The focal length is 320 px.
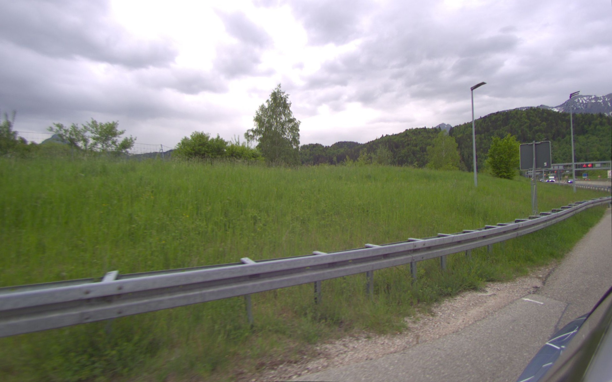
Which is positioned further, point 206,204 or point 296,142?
point 296,142

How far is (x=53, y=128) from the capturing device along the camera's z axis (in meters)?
12.0

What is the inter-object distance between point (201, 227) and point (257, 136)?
114ft

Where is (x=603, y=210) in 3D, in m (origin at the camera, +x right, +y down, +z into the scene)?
(15.71, 1.17, 16.46)

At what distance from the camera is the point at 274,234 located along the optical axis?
641 centimetres

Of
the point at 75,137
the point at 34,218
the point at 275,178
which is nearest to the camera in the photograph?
the point at 34,218

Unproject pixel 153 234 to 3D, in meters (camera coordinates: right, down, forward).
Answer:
(-2.43, 0.74, 5.17)

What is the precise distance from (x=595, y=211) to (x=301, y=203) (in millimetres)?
16217

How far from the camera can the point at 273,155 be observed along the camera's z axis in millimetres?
37484

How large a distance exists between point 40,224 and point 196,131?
13.8m

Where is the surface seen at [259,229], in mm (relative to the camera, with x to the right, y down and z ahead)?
(-832, 800, 6281)

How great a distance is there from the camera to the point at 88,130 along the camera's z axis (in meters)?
12.9

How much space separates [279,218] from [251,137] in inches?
1341

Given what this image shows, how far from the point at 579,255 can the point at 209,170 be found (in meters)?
9.73

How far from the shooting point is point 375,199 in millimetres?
9526

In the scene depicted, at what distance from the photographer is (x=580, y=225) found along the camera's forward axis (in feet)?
35.3

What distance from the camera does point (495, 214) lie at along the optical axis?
9790mm

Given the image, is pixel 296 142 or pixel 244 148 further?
pixel 296 142

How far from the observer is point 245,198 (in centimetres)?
734

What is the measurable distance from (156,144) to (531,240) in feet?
49.7

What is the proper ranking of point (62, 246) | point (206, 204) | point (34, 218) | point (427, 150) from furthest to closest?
point (427, 150) > point (206, 204) > point (34, 218) > point (62, 246)

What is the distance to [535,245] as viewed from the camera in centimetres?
703

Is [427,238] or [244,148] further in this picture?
[244,148]
